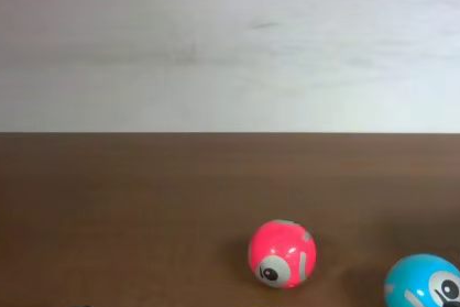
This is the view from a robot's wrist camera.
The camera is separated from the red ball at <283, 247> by 0.291 m.
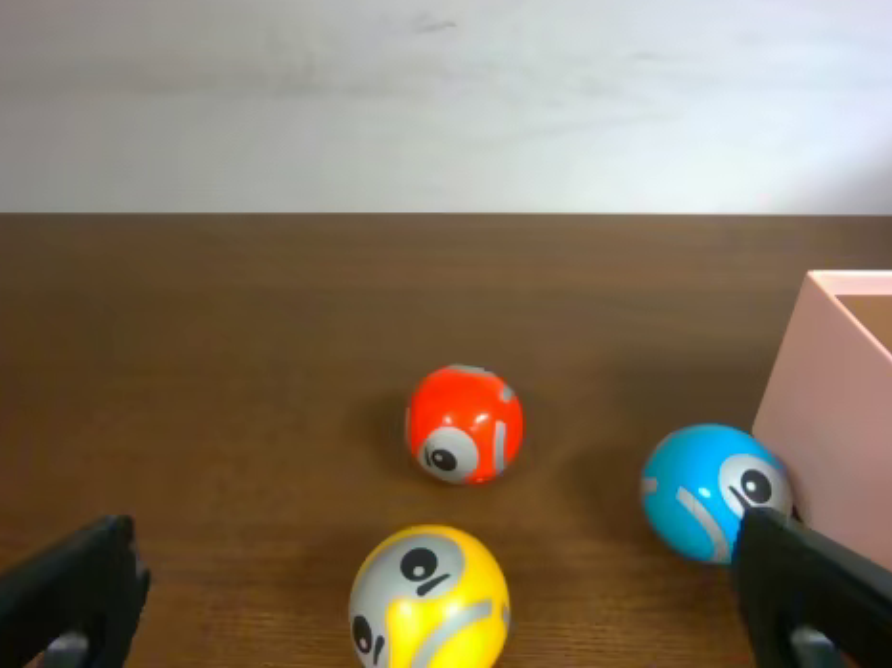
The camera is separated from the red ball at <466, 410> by 0.290 m.
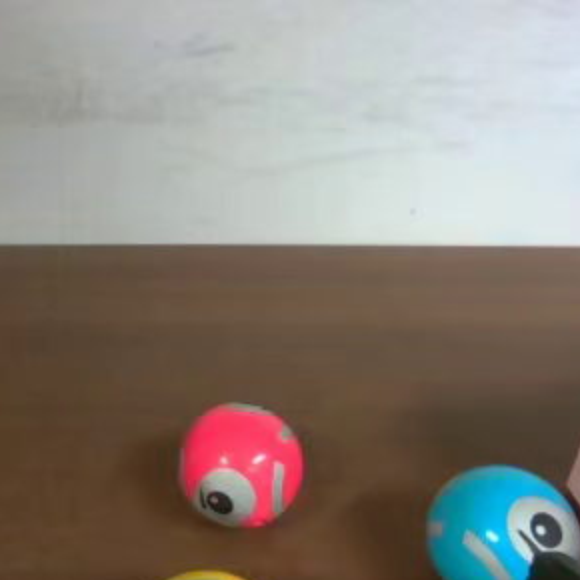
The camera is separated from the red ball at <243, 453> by 0.291 m.
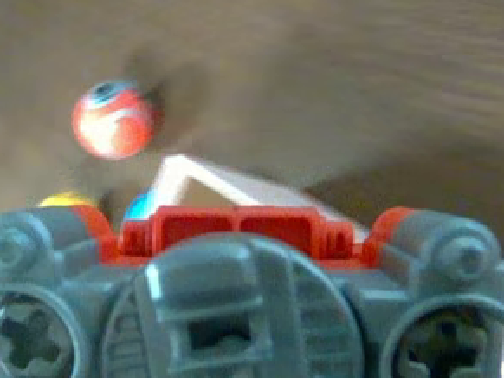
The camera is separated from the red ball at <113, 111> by 0.440 m.
